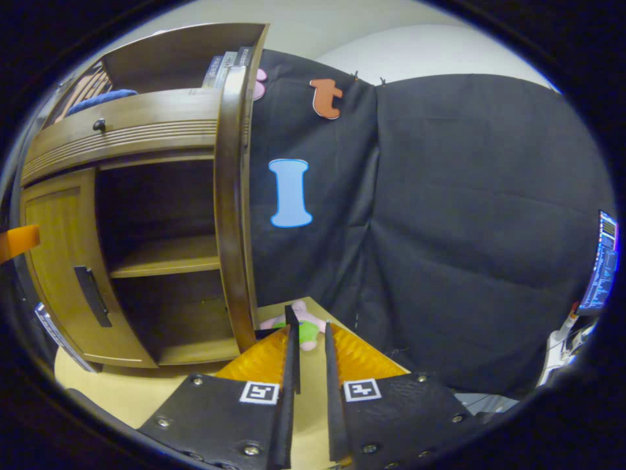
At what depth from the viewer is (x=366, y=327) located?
106.1 cm

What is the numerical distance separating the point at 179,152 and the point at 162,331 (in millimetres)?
545

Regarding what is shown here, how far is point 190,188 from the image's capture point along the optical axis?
1.702 feet

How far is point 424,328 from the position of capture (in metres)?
0.71

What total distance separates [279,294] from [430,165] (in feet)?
2.92

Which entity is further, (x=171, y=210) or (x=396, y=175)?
(x=396, y=175)

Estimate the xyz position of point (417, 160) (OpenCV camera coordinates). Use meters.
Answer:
(0.433, -0.350, 0.736)

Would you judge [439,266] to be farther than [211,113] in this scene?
Yes

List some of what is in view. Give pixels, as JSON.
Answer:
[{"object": "plush toy", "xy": [310, 331]}, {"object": "lit screen", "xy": [598, 268]}, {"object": "tabletop", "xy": [149, 399]}]

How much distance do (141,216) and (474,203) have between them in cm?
105.6

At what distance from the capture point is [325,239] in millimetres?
924

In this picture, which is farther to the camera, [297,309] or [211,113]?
[297,309]

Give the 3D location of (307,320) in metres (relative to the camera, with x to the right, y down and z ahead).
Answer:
(-0.015, 0.287, 0.570)

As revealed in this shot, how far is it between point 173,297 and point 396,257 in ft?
2.99

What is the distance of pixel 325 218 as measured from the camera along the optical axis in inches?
35.42

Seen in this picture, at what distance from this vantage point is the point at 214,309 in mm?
613

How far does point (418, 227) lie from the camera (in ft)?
2.49

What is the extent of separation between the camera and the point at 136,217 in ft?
1.46
